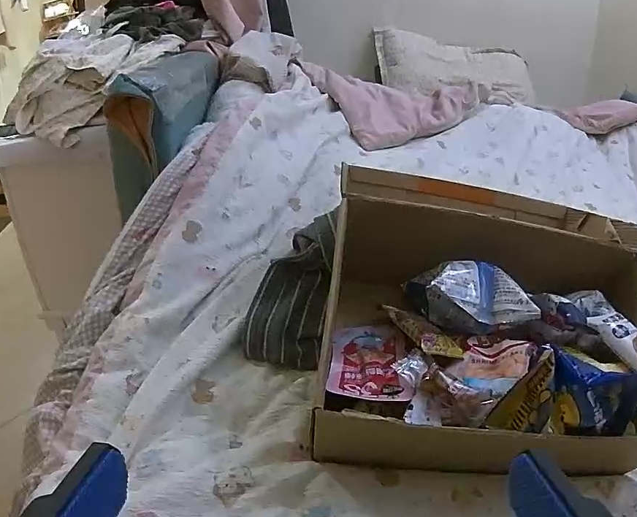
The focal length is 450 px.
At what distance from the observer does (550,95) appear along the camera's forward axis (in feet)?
5.510

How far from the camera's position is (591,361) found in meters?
0.289

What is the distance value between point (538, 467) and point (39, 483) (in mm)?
352

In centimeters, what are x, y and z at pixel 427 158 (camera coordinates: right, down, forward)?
(19.9, -18.8, 80.0)

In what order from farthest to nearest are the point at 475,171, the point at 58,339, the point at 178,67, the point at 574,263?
the point at 58,339 → the point at 475,171 → the point at 178,67 → the point at 574,263

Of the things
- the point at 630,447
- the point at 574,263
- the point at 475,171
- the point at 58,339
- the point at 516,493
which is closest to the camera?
the point at 516,493

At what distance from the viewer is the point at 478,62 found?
1.548 m

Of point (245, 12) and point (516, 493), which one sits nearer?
point (516, 493)

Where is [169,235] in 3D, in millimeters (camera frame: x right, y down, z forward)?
(-158, -27, 465)

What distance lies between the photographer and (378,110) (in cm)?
95.2

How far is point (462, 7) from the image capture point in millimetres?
1529

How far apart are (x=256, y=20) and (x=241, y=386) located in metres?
1.038

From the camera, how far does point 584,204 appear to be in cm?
70.5

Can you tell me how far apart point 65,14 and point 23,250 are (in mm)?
3008

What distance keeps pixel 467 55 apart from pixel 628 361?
159.3 centimetres

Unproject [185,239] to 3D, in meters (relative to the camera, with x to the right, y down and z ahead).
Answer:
(-0.141, -0.023, 0.468)

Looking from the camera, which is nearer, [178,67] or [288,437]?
[288,437]

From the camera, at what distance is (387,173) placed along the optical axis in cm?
52.8

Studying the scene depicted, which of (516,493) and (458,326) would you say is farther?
(458,326)

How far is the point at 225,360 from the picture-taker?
384mm

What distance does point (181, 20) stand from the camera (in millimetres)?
890

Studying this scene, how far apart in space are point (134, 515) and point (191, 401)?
11.1 cm

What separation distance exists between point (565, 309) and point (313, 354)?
8.43 inches
